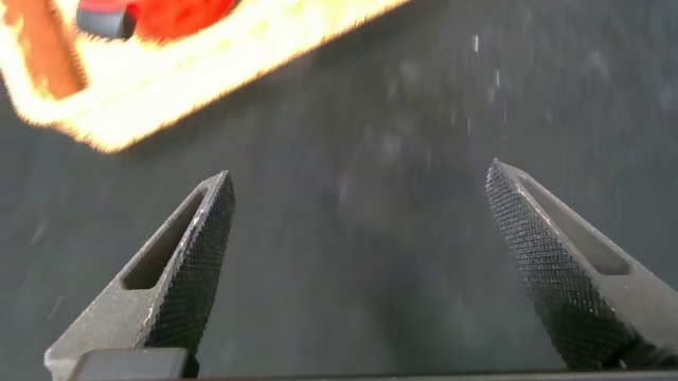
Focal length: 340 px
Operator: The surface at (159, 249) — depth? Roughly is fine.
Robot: Approx. 9 centimeters.
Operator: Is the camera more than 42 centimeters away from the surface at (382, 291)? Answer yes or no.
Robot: No.
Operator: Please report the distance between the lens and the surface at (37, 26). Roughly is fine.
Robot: Approx. 29 centimeters.
